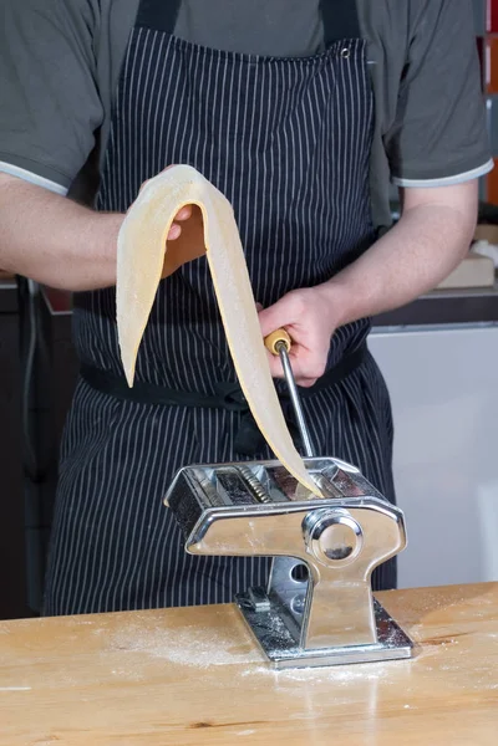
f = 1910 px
the pasta machine at pixel (x=300, y=552) depth estimate (centimetres)	164
